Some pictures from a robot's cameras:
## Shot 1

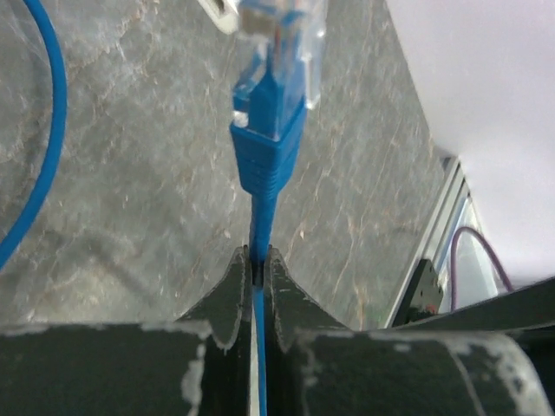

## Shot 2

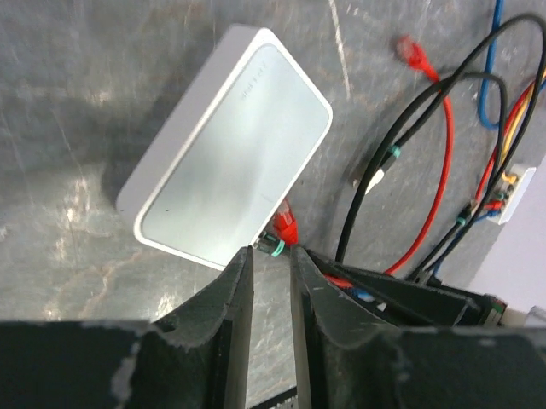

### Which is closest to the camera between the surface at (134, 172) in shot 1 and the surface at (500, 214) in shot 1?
the surface at (134, 172) in shot 1

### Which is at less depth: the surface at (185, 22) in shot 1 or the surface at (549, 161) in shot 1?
the surface at (185, 22) in shot 1

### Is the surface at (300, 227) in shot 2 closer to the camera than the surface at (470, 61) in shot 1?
yes

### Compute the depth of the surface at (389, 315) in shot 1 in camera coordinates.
approx. 16.3 inches

